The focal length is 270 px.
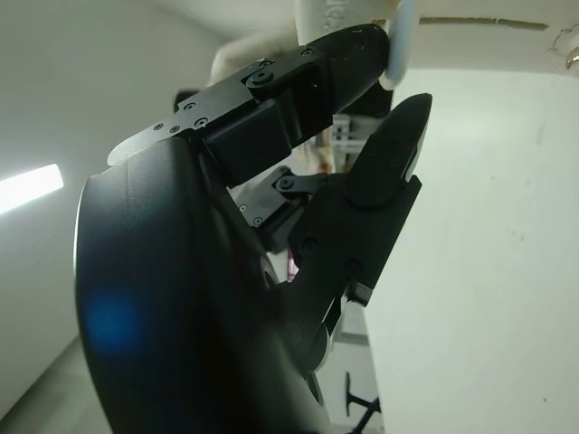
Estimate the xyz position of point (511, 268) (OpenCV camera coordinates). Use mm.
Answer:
(180, 46, 209)

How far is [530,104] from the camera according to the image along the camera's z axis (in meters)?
0.189

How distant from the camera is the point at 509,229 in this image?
21.1 cm

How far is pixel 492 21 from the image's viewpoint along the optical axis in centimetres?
10.1

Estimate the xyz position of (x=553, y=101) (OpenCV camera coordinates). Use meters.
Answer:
(0.175, -0.070, 0.168)

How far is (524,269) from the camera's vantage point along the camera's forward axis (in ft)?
0.639

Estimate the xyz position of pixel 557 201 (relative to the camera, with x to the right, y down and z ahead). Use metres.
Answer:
(0.175, -0.006, 0.167)

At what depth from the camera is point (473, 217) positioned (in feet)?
0.857

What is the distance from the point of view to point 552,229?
6.72 inches

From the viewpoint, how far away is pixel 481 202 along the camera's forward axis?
0.248 metres

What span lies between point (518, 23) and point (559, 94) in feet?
0.346

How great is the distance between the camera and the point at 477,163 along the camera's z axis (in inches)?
10.11

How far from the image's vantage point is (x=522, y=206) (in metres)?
0.197
